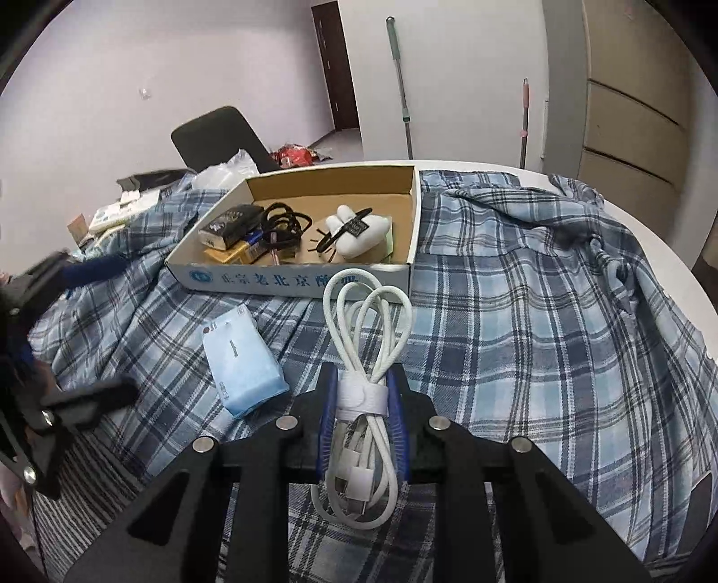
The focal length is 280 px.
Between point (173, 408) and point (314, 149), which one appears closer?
point (173, 408)

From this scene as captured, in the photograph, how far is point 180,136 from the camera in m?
0.771

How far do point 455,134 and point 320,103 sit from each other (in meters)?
2.927

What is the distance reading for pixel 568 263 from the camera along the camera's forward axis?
0.209 m

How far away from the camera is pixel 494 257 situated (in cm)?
23.1

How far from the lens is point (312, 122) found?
9.967ft

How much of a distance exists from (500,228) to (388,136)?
1.220 metres

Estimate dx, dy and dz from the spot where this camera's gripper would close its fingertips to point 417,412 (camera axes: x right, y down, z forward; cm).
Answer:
(1.9, 0.2, -4.3)

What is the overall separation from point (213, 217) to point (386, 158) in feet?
4.095

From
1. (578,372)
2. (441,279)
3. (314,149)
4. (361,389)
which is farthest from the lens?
(314,149)

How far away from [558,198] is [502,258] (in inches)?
4.26

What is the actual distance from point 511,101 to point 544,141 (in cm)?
25.8

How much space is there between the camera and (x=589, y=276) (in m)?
0.184

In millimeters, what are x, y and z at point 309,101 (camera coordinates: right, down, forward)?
(-618, -2570, 2861)

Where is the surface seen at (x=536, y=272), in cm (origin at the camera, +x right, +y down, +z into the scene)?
(15.6, -2.3, 20.3)

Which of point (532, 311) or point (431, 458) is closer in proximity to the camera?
point (431, 458)

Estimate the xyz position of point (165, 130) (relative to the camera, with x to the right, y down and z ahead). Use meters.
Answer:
(-1.297, -1.142, 1.260)

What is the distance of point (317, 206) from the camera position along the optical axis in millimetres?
329

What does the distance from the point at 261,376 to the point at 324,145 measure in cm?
364.3

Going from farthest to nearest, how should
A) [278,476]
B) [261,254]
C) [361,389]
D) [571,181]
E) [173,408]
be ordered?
[571,181] → [261,254] → [173,408] → [361,389] → [278,476]

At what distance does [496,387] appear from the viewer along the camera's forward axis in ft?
0.476

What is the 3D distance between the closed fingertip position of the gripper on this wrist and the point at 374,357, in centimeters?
5.3

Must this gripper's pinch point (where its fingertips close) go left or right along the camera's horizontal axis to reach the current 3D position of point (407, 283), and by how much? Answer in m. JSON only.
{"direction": "right", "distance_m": 0.034}

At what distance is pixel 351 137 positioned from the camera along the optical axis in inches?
129.39

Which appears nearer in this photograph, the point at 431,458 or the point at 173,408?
the point at 431,458

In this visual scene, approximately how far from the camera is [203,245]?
28.3 cm

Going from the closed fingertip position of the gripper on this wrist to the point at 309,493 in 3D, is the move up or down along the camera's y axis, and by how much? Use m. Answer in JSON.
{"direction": "down", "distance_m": 0.070}
